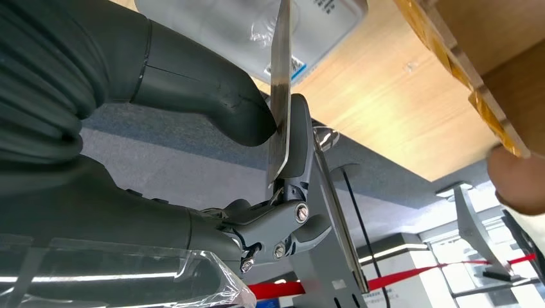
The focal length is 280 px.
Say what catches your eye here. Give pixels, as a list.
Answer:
- thin card (279, 77)

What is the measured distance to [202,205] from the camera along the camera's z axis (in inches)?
88.68
